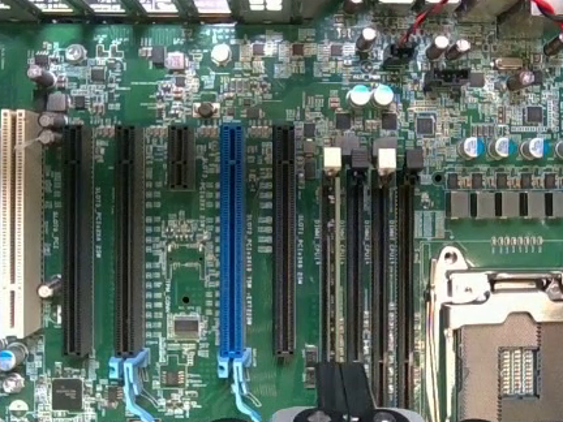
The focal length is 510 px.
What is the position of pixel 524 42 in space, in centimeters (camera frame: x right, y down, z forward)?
(10.1, -7.0, 20.6)

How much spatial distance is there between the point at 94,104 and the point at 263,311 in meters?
0.108

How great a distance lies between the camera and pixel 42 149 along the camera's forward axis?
20.6cm

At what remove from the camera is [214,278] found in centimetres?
21.0

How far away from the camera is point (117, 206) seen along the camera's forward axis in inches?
8.17

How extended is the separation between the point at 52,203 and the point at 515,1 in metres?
0.195

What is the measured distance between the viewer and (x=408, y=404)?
20.9cm

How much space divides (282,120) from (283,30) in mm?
37

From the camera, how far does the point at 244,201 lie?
0.680ft

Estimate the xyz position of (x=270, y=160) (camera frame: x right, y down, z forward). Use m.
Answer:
(-0.004, -0.021, 0.208)

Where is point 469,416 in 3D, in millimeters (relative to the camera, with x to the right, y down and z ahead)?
(76, 83, 208)

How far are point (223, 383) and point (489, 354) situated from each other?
0.108 meters

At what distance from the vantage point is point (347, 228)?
0.207 meters

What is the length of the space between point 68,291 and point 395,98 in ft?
0.495

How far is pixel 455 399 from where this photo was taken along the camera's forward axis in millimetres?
208

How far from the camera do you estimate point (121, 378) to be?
0.210m

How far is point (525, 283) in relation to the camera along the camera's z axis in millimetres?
207

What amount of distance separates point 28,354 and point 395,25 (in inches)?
7.85
